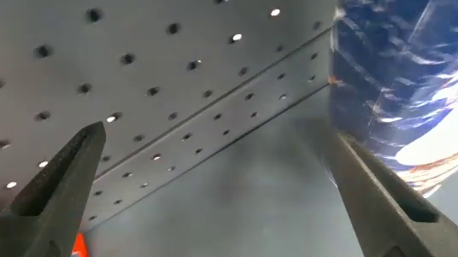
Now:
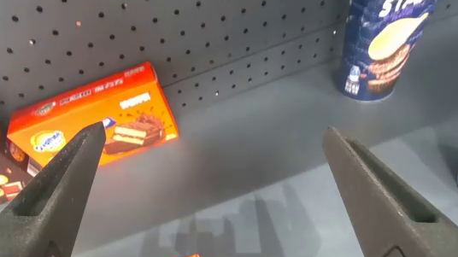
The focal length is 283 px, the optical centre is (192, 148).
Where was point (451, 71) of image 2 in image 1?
out of view
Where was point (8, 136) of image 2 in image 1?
out of view
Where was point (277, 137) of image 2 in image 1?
out of view
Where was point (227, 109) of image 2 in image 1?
[169, 210]
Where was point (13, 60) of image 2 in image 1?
out of view
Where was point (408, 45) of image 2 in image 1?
out of view
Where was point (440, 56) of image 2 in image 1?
out of view
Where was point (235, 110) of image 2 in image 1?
[182, 212]
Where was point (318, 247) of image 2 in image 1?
out of view
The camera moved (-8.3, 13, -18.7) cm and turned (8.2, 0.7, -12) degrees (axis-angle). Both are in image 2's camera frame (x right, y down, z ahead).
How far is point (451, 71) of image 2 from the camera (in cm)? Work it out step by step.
Match in image 1: out of view, so can't triangulate
Depth by eye ≈ 37.1 cm
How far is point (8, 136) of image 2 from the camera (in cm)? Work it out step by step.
Match in image 1: out of view, so can't triangulate
Depth by eye ≈ 30.3 cm
